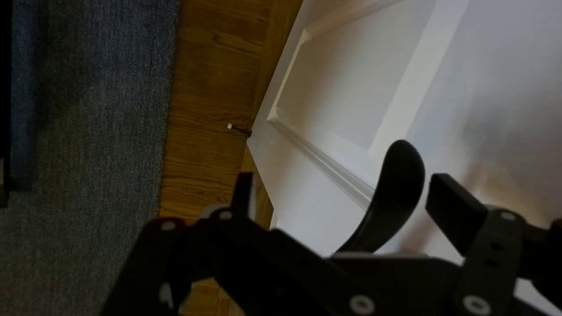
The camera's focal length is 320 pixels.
- Compute the depth difference, the spot at pixel (x=527, y=46) minus the spot at pixel (x=488, y=221). Use centimeters.
= 7.7
- What's the distance to the spot at pixel (x=195, y=126) from the camera position in centimeters?
= 105.3
- The spot at pixel (x=84, y=210): more than 140 centimeters from the lens or not? Yes or no?
= no
